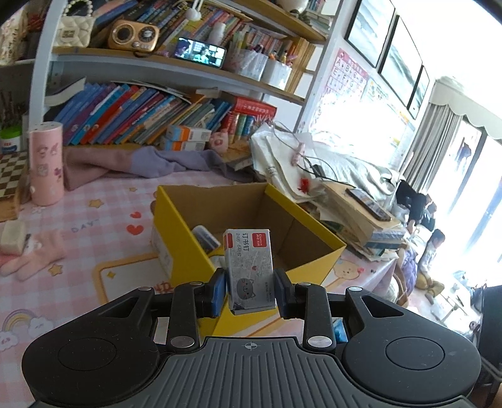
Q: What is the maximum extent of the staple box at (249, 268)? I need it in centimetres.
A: About 5.0 cm.
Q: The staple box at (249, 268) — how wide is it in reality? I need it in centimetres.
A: About 2.7 cm.
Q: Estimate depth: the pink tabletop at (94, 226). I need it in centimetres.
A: About 36.3 cm.
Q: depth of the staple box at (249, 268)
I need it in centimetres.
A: About 13.6 cm.
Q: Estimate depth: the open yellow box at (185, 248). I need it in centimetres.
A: About 27.2 cm.
